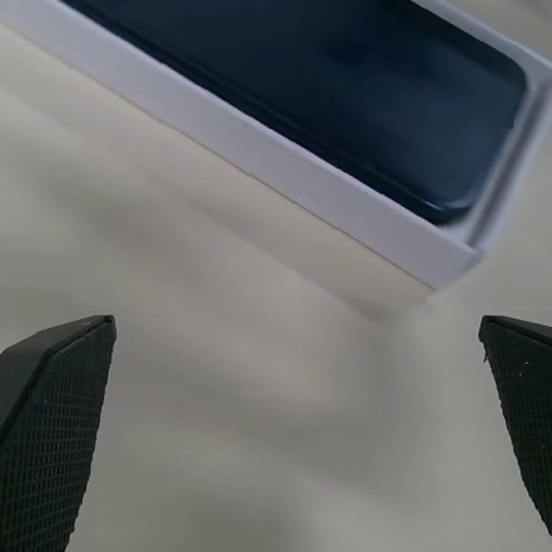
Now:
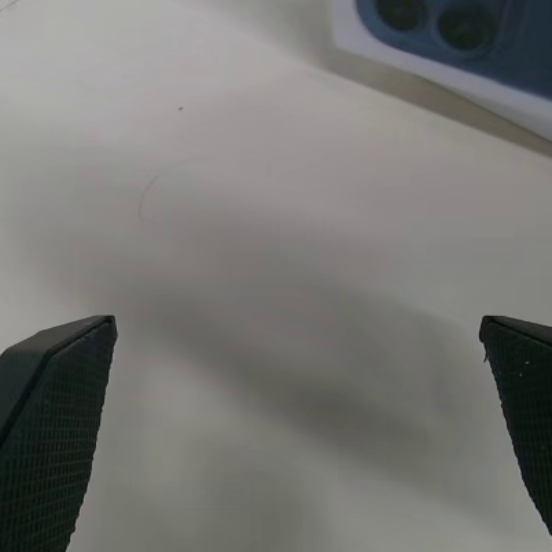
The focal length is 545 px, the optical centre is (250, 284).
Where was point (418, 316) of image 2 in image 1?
out of view
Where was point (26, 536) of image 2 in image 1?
on the gripper
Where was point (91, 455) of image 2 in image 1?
on the gripper
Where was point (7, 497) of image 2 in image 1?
on the gripper
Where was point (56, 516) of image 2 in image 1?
on the gripper
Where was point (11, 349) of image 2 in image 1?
on the gripper
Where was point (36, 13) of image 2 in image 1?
out of view
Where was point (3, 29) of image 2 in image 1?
out of view
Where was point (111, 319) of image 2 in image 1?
on the gripper
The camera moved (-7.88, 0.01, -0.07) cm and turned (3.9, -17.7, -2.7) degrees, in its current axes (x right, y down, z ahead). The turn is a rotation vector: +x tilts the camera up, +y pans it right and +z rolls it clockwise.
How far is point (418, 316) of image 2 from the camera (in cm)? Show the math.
In image 1: out of view, so can't triangulate
Estimated depth ≈ 13.1 cm
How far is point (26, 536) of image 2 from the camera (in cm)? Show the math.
In image 1: it moves with the camera, so can't triangulate
Estimated depth ≈ 6.5 cm
